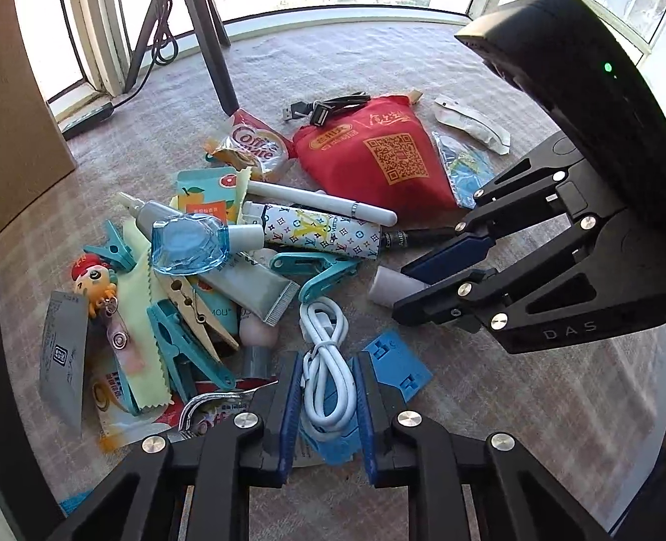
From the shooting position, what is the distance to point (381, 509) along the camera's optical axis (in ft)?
0.418

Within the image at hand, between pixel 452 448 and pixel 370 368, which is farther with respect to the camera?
pixel 370 368

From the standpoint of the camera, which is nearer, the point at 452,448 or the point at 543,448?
the point at 452,448

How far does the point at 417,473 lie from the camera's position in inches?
2.34

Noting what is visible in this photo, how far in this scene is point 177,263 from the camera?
4.99 inches

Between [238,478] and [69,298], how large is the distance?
0.151 metres

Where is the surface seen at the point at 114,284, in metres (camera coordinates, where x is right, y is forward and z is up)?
(-0.122, 0.140, -0.007)

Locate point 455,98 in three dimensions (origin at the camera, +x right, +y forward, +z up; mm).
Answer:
(156, 322, 220)

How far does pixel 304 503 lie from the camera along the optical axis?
0.126 m

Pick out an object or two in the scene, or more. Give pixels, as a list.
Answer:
- coiled white USB cable [325, 366]

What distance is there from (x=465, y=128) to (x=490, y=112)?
10.6cm

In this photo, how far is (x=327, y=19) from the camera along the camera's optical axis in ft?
1.267

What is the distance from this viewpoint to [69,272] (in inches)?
6.37

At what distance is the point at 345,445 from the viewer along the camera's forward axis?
0.118 m

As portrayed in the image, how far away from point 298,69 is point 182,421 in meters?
0.358

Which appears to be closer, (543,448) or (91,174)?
(543,448)

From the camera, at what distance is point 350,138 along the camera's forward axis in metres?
0.191

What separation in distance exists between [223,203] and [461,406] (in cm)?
18.5
